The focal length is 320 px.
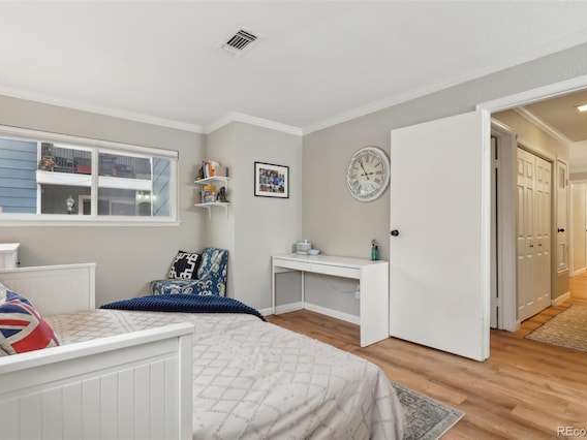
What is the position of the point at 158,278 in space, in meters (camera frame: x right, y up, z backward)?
(-1.65, -0.72, -3.99)

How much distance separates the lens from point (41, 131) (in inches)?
131

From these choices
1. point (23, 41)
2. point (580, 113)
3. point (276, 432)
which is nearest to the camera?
point (276, 432)

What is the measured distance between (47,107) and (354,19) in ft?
10.5

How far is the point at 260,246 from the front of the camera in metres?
4.07

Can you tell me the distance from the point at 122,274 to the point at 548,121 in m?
5.44

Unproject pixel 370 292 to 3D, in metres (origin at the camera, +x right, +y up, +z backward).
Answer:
(0.74, -0.70, -3.12)

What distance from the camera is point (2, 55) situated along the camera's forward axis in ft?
8.31

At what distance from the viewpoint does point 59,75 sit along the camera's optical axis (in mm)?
2875

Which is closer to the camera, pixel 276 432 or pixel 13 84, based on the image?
pixel 276 432

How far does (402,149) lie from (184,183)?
271 cm

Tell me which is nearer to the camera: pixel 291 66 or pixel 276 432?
pixel 276 432

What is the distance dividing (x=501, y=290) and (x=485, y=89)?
2.11 m

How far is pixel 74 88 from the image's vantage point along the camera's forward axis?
3.13 meters

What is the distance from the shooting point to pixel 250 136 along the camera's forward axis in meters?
4.01

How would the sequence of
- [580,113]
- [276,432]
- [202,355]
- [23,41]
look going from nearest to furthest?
[276,432] < [202,355] < [23,41] < [580,113]

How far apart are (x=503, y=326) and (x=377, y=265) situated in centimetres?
162

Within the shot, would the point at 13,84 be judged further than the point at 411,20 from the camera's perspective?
Yes

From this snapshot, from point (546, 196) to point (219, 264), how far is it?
4.32 metres

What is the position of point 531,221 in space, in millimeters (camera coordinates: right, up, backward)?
(2848, -19, -3885)

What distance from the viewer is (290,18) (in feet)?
6.85

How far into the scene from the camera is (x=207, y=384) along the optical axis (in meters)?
1.28

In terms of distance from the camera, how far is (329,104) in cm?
362
